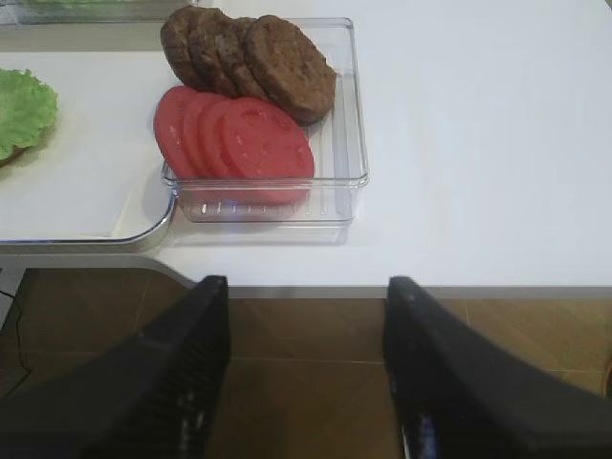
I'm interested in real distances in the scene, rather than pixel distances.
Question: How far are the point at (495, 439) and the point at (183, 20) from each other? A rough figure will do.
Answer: 0.37m.

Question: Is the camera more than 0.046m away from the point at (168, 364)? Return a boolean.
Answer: True

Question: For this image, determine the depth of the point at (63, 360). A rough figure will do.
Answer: 1.14m.

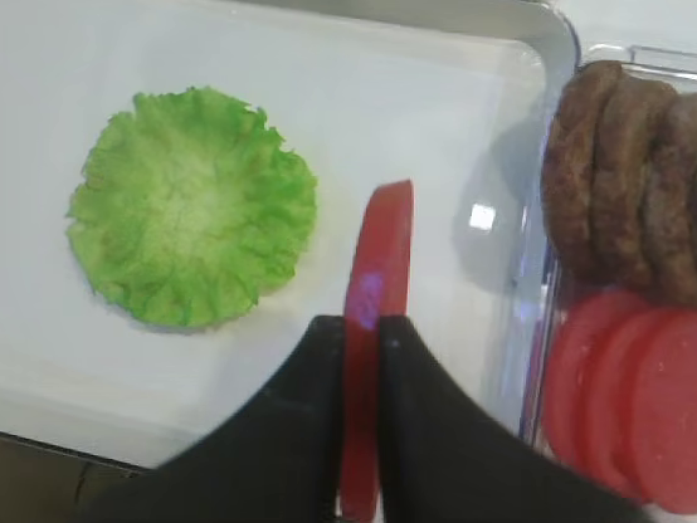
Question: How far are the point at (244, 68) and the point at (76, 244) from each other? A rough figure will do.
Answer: 0.12m.

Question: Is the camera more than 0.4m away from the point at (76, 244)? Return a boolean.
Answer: False

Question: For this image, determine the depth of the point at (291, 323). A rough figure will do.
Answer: 0.31m.

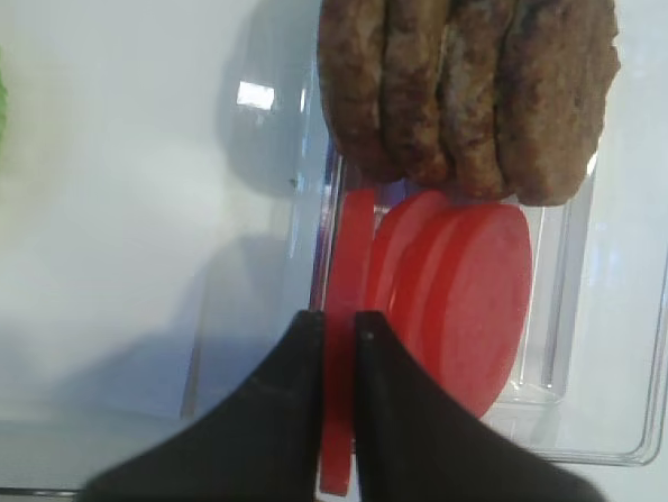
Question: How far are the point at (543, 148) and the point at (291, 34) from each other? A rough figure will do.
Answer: 0.11m.

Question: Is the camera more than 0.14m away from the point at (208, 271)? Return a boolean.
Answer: True

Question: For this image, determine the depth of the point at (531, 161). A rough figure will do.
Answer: 0.18m.

